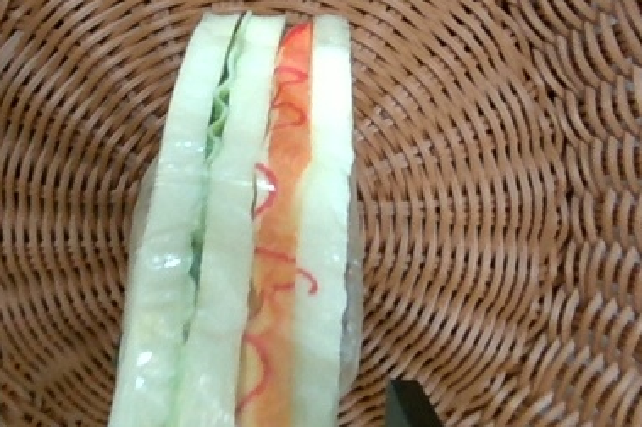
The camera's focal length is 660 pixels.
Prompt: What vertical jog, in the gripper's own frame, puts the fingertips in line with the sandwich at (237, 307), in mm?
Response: 26 mm up.

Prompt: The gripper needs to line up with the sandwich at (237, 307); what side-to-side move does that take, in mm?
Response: 10 mm right.

